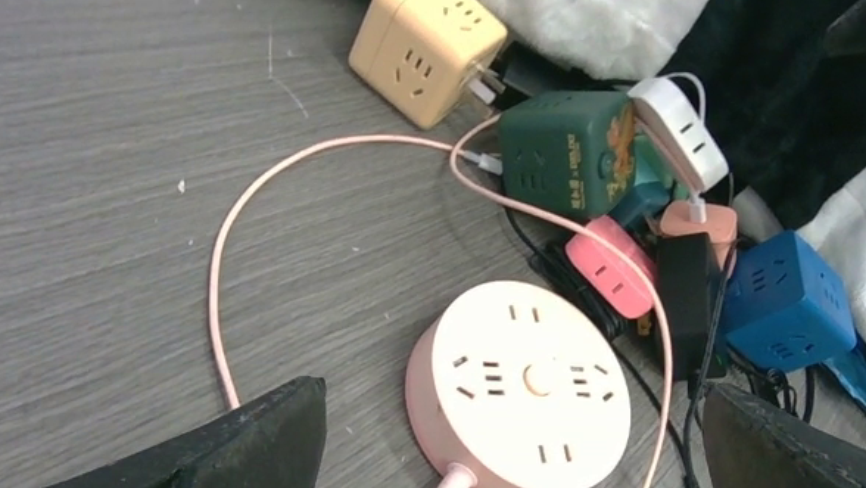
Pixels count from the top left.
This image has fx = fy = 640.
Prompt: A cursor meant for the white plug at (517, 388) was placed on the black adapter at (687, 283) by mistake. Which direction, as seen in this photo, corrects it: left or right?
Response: Left

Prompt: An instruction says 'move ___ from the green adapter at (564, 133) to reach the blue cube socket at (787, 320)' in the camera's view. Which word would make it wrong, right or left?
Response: Left

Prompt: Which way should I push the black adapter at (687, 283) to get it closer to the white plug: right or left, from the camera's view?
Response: Left

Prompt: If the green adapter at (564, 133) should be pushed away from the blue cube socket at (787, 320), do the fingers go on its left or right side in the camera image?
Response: Right

